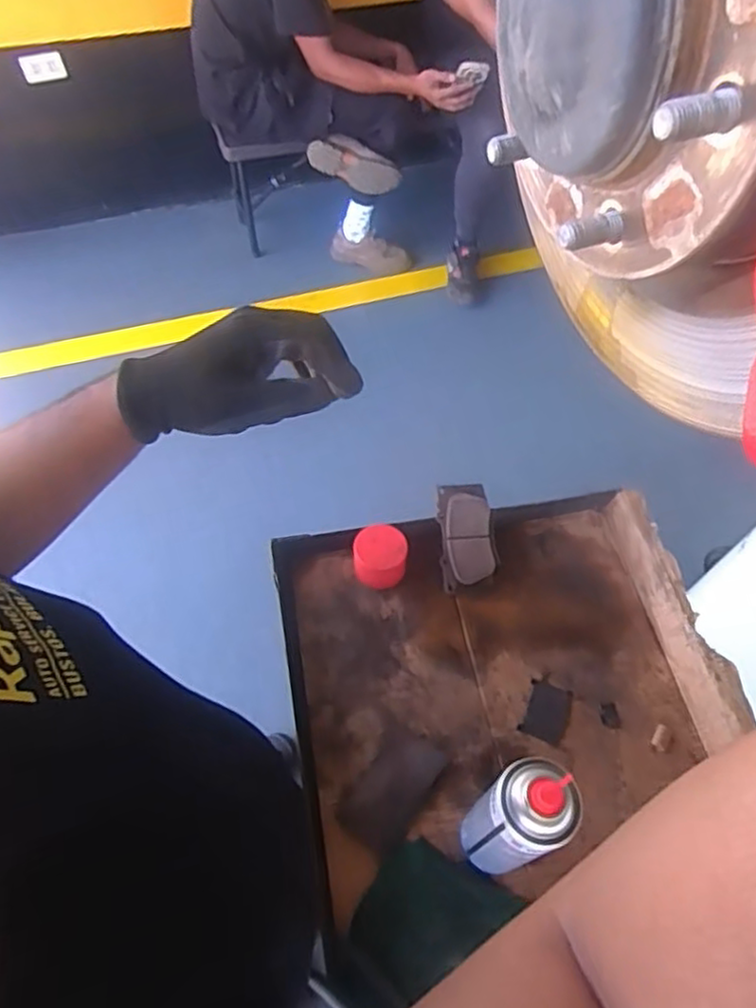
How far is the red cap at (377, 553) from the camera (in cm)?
81.8
